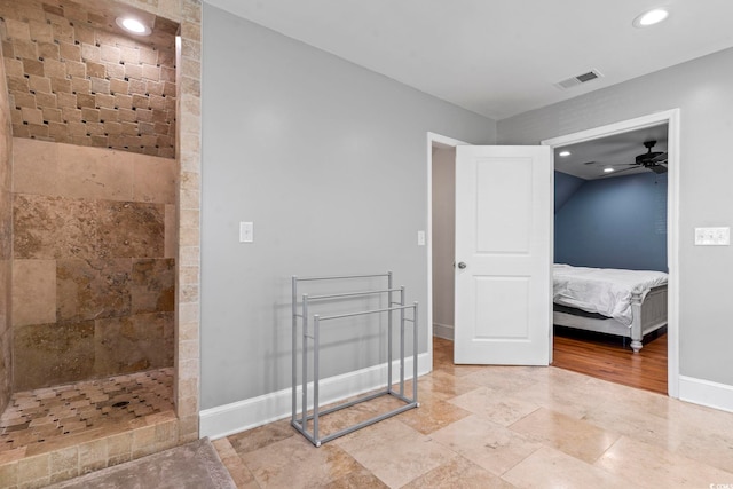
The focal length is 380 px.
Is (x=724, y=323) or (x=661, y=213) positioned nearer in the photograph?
(x=724, y=323)

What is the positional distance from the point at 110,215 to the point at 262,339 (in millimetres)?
1478

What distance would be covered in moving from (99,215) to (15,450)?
1.51m

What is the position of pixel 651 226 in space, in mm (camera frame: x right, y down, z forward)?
(4618, -297, 6184)

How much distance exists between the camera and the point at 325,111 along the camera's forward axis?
8.44ft

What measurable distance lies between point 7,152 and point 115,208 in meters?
0.65

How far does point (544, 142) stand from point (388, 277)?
197 centimetres

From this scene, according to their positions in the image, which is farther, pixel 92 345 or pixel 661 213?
pixel 661 213

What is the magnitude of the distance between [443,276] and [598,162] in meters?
3.48

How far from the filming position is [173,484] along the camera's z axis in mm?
1673

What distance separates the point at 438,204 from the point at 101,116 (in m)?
3.17

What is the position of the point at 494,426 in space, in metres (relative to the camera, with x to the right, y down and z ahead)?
(0.75, 1.07, 2.23)

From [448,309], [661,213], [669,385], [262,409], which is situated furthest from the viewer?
[661,213]

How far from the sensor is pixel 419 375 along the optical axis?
10.1 ft

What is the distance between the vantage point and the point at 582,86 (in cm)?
304

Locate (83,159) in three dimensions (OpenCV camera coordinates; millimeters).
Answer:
(-1912, -572, 2570)

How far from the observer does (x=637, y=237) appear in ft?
21.2

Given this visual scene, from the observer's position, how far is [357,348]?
108 inches

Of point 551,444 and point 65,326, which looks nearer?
point 551,444

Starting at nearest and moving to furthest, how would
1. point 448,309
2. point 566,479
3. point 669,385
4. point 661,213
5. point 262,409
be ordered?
point 566,479, point 262,409, point 669,385, point 448,309, point 661,213

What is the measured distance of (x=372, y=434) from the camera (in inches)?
84.5

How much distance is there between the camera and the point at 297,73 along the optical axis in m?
2.43

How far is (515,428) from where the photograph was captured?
2205 millimetres
